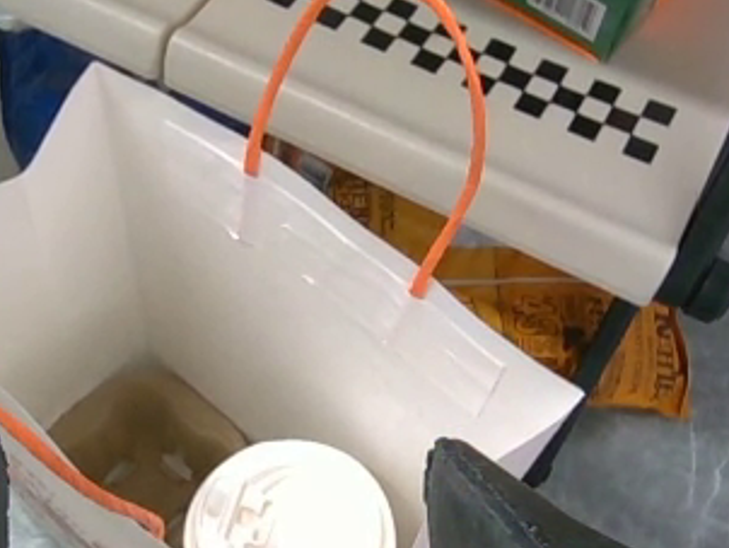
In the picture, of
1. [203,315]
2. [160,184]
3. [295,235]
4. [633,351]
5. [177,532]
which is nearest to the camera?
[295,235]

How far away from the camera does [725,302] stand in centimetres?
38.4

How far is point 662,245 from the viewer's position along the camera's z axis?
1.263ft

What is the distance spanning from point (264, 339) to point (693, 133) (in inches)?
7.95

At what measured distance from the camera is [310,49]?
1.391 feet

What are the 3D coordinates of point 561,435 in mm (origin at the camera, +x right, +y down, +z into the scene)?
(109, 91, 544)

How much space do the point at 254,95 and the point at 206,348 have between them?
0.429 ft

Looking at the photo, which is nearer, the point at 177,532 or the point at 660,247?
the point at 660,247

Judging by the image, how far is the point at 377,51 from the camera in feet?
1.41

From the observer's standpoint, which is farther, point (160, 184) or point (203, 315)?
point (203, 315)

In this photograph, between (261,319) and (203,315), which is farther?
(203,315)

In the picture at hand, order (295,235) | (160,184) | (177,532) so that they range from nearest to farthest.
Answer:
(295,235) < (160,184) < (177,532)

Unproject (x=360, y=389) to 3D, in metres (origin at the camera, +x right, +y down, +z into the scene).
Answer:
(-0.002, 0.048, 0.392)

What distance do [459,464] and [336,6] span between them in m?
0.34

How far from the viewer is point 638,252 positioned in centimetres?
38.4

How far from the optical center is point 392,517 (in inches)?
15.74

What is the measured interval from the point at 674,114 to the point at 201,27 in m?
0.21

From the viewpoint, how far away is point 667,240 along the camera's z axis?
0.39m

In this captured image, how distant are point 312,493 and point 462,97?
18.1 centimetres

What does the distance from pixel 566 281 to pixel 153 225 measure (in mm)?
273

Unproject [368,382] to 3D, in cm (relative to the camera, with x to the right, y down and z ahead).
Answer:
(0.1, 4.4, 38.2)

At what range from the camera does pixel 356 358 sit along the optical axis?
0.38 metres

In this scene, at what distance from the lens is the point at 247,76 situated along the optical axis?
0.41 m
